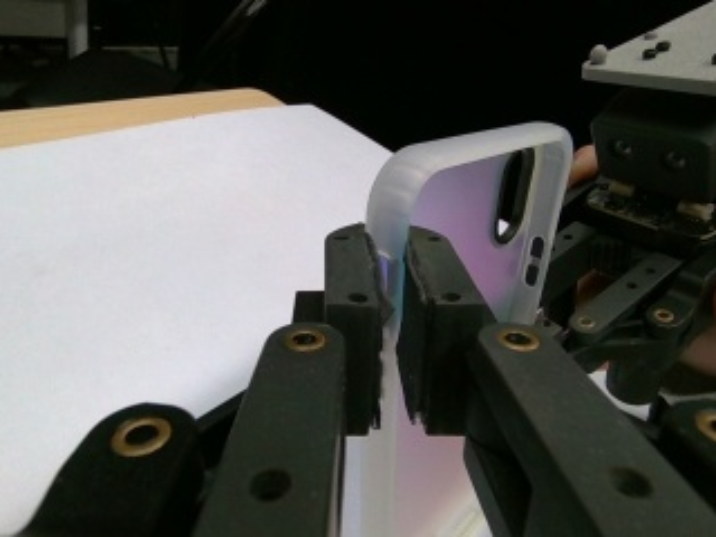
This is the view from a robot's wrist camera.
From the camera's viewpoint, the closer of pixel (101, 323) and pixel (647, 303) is pixel (647, 303).
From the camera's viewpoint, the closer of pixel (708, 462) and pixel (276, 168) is pixel (708, 462).
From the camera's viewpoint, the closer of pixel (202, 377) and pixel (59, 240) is pixel (202, 377).
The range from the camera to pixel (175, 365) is 27.7 cm.
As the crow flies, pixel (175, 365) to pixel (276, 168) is 26.3 cm.
